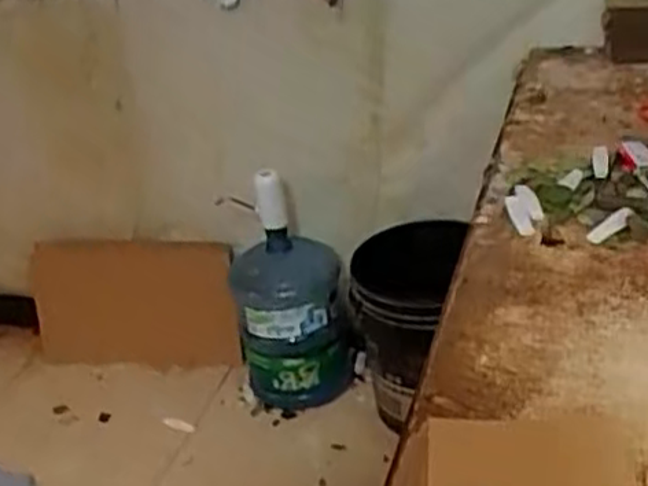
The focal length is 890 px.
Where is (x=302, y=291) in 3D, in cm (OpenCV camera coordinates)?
(-4.6, 10.6, 192.7)

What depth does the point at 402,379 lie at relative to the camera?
182.7cm

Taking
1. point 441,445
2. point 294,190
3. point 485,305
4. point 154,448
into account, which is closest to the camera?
point 441,445

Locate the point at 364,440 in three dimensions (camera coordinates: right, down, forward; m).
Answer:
(0.086, 0.419, 1.883)

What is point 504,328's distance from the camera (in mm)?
987

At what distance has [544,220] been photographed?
1.152 m

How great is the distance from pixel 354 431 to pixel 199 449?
40.2 centimetres

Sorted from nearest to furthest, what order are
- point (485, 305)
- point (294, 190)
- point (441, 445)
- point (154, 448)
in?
point (441, 445) → point (485, 305) → point (294, 190) → point (154, 448)

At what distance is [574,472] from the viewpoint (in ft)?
2.670

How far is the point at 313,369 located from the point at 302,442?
173 millimetres

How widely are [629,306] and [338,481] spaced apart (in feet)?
3.352

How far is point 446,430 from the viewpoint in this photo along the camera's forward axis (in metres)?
0.850

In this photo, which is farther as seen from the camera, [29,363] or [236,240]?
[29,363]

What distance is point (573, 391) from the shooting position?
0.877m

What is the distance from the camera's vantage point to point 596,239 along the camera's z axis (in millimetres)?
1119

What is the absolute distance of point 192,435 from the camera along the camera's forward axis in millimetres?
2096

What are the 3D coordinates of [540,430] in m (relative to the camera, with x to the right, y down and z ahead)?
(0.207, 0.179, 0.838)

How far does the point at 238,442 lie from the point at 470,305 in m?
1.165

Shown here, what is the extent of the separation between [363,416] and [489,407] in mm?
1055

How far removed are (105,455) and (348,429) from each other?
2.143 ft

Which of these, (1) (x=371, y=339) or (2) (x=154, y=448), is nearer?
(1) (x=371, y=339)

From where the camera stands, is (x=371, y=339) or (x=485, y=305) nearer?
(x=485, y=305)

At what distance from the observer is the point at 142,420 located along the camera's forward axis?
216.1 centimetres
